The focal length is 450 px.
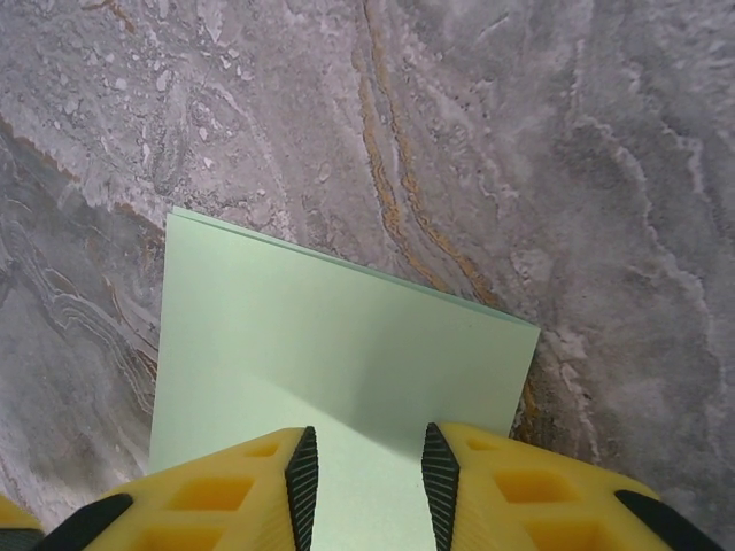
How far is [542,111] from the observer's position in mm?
75

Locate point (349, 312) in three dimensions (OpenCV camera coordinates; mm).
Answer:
(-4, 8, 98)

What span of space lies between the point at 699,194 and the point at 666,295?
1.6 cm

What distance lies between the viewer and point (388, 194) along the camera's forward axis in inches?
3.53

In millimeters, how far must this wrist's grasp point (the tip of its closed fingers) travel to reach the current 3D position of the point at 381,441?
7

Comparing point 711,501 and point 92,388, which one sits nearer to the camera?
point 711,501

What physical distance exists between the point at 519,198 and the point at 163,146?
0.09m

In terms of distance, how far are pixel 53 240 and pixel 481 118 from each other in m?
0.14

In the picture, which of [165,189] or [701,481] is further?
[165,189]

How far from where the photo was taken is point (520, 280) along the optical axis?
0.266ft

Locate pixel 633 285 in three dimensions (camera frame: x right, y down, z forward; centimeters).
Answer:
(4.3, 0.2, 7.3)

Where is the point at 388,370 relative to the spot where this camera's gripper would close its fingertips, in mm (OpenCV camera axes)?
(3, -15, 3)

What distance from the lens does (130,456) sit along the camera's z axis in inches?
5.68

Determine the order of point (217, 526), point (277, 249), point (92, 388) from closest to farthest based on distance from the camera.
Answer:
1. point (217, 526)
2. point (277, 249)
3. point (92, 388)

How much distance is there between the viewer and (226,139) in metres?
0.10

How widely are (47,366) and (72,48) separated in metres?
0.11

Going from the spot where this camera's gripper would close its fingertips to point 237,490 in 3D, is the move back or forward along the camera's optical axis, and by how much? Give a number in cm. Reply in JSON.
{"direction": "back", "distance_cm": 2.3}

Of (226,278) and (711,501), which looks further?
(226,278)

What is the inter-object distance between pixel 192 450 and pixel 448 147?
110 millimetres

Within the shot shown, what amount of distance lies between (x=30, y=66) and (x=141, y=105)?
49mm

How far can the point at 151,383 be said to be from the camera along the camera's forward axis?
133mm

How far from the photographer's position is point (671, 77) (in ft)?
0.22

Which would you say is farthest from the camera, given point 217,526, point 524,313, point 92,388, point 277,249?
point 92,388

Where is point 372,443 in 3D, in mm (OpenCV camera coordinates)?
(1, 38, 101)

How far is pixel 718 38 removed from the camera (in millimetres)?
63

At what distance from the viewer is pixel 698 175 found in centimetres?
6.7

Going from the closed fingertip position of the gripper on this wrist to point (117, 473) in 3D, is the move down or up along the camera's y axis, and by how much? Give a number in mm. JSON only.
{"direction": "down", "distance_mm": 31}
